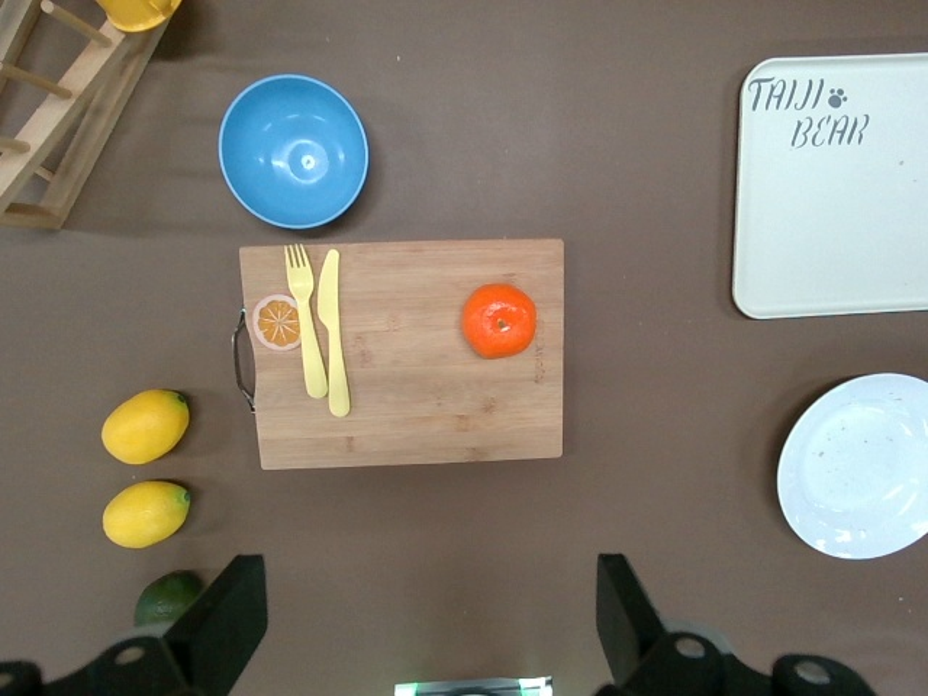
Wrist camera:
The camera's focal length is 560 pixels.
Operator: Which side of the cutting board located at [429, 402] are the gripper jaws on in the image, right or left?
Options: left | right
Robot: right
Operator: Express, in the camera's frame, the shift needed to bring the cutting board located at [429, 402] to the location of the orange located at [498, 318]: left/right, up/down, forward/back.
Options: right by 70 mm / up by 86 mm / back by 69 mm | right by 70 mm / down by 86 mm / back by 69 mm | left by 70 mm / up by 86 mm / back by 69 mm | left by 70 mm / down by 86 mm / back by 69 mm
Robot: right by 70 mm / up by 86 mm / back by 69 mm
